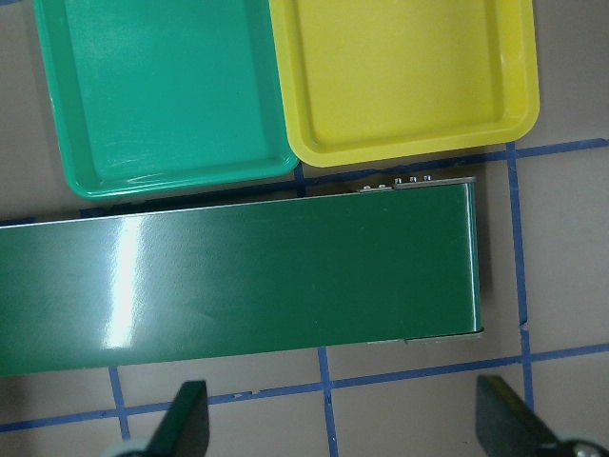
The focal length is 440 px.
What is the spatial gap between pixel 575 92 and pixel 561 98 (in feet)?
0.052

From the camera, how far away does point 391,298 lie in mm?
438

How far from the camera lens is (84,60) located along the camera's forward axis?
47.7 centimetres

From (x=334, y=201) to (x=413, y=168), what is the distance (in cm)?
12.2

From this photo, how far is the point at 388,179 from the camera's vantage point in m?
0.497

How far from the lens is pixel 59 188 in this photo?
1.629ft

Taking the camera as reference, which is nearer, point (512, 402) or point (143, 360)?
point (512, 402)

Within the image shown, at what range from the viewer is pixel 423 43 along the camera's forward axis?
47.8cm

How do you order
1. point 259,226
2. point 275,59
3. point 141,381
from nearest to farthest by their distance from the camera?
point 259,226
point 275,59
point 141,381

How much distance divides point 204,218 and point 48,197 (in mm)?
206

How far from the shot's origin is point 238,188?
496 millimetres

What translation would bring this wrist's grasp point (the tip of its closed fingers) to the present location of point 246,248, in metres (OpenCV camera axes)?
(-0.070, -0.038, 0.272)

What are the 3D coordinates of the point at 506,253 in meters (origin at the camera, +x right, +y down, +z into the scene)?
(0.229, 0.029, 0.507)

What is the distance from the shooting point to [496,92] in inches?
19.01

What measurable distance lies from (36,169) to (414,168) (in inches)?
16.64

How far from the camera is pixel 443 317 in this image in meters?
0.439

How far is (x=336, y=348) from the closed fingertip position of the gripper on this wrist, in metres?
0.370

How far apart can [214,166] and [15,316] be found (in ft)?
0.818

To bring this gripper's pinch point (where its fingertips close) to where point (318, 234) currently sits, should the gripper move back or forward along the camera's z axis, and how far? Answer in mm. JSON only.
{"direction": "forward", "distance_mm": 271}

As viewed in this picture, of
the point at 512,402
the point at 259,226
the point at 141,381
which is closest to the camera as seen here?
the point at 512,402

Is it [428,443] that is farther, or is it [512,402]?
[428,443]

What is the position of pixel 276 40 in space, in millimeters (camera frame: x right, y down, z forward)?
(-31, -191, 449)

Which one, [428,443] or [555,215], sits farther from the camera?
[428,443]

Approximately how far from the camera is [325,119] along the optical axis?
1.598ft

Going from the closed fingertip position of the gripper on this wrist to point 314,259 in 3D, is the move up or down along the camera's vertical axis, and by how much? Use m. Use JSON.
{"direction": "up", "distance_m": 0.027}

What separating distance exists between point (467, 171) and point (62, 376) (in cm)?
52.8

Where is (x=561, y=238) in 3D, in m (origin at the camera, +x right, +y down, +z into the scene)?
(0.292, 0.011, 0.505)
